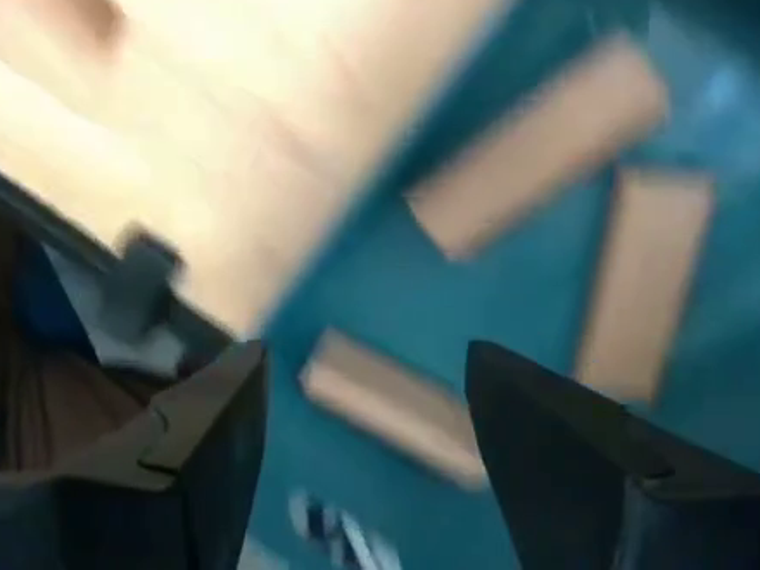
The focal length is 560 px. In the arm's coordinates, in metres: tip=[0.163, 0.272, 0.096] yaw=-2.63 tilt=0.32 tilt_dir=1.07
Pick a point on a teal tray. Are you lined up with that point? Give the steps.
Teal tray: at (731, 379)
Going straight down, the gripper lands at: (420, 202)
Gap right in the picture ≈ 0.102 m
Gap up in the picture ≈ -0.047 m
Picture right, in the arm's axes = (cos(yaw), sin(yaw)) = (cos(-2.63), sin(-2.63)) = (-0.872, -0.490)
Picture up, in the arm's axes = (-sin(yaw), cos(yaw)) = (0.490, -0.872)
Move = gap right · picture right + gap up · picture up = 0.102 · (-0.872, -0.490) + (-0.047) · (0.490, -0.872) = (-0.112, -0.009) m
New position = tip + move = (0.163, 0.272) + (-0.112, -0.009) = (0.051, 0.263) m
Distance to move = √((-0.112)² + (-0.009)²) = 0.112 m
Lined up (within 0.02 m)? 0.112 ≥ 0.02, so no
